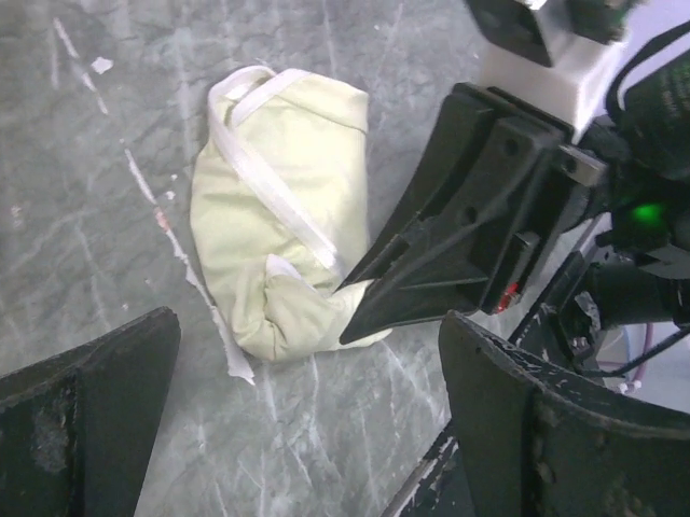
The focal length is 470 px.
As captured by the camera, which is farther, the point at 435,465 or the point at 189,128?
the point at 435,465

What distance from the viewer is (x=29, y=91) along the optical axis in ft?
0.558

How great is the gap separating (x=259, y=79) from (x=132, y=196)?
0.095 meters

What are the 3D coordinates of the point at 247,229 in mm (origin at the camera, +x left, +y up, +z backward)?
(45, 13, -212)

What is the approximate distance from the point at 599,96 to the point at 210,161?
0.170 metres

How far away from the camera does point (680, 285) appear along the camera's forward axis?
0.398m

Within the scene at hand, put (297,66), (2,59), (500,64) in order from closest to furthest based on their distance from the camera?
1. (2,59)
2. (500,64)
3. (297,66)

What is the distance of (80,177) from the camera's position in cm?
17.6

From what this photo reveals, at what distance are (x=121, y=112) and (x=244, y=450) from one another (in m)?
0.155

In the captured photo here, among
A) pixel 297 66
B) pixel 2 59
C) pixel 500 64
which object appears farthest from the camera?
pixel 297 66

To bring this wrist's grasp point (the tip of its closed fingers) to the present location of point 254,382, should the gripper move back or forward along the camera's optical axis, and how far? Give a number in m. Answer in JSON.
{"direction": "forward", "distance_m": 0.062}

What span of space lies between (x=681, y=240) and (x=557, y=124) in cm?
13.7

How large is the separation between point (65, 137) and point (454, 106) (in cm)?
16.3

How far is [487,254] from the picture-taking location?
0.228 m

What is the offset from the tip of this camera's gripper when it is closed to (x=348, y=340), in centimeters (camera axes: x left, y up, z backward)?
(-1.4, -2.1, -7.3)

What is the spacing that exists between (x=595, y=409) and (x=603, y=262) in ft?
1.575

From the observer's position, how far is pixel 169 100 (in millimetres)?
209

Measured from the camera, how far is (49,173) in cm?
16.9

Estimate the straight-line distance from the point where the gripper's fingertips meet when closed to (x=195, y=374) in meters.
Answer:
0.074

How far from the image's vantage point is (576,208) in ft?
0.705

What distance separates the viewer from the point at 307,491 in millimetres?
219

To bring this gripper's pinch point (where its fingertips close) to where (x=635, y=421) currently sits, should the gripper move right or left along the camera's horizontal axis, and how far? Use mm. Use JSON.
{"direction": "right", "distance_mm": 52}

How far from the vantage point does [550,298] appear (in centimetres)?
41.9

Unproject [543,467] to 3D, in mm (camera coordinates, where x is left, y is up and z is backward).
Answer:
(-33, -35, -77)

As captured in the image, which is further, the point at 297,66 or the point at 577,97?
the point at 297,66

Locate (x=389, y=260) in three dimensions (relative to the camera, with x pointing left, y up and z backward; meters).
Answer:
(-0.021, -0.001, -0.223)

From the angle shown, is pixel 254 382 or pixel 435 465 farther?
pixel 435 465
